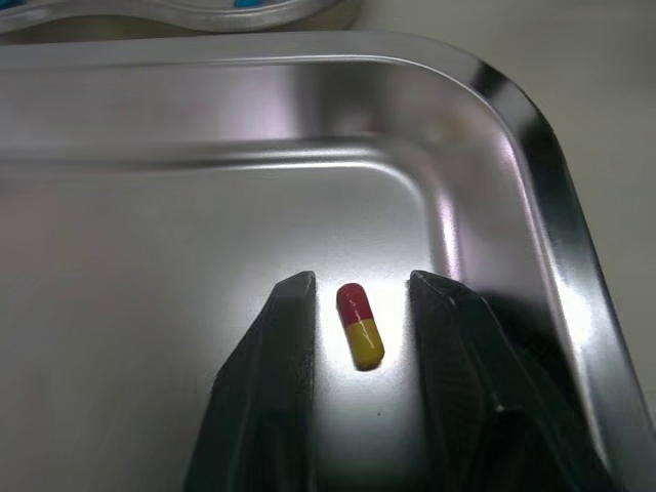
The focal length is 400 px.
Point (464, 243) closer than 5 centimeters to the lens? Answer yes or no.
No

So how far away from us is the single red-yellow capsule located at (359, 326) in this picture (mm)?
The depth is 98 millimeters.

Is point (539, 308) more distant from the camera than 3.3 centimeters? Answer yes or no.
Yes

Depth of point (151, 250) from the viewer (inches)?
4.5 inches, roughly.

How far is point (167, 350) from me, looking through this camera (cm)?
I'd estimate 10.2 centimeters.

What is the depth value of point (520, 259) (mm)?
About 89 millimeters from the camera.

